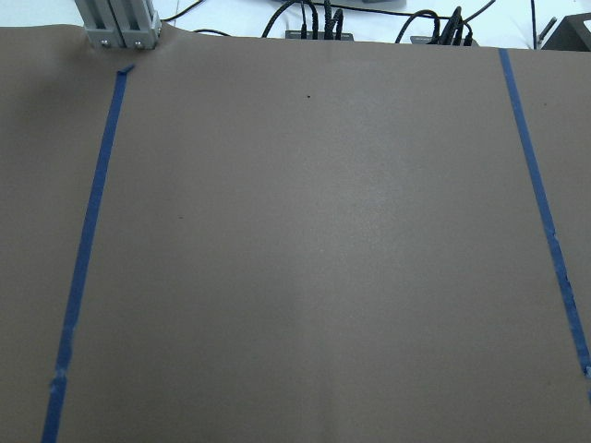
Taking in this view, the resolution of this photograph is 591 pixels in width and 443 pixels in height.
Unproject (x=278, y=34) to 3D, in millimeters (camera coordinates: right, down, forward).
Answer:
(-25, -255, 587)

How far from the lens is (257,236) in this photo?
1.182 ft

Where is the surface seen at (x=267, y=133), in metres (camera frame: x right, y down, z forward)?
(-0.028, -0.083, 0.406)

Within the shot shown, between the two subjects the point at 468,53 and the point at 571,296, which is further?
the point at 468,53

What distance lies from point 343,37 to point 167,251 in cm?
40.2

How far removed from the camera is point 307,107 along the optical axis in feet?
1.386

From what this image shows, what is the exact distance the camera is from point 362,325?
1.097 ft

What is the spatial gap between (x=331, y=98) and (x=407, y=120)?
0.257 feet

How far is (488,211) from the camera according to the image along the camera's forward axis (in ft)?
1.265

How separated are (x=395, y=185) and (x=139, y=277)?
0.768 feet

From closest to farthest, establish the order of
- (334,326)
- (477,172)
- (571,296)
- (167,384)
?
1. (167,384)
2. (334,326)
3. (571,296)
4. (477,172)

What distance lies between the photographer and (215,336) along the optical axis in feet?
1.060

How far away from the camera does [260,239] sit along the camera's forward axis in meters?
0.359

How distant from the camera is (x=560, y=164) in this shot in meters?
0.413

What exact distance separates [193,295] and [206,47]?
10.41 inches

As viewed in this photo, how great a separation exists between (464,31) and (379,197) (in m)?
0.323

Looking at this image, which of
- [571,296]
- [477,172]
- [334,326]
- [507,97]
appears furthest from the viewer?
[507,97]

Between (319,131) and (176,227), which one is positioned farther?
(319,131)

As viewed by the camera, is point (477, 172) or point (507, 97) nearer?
point (477, 172)

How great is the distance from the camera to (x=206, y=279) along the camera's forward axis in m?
0.342

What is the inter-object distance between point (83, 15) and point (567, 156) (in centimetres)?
48.5

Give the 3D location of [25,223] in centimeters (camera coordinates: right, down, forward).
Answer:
(-22.3, 0.3, 35.0)

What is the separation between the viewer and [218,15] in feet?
2.006
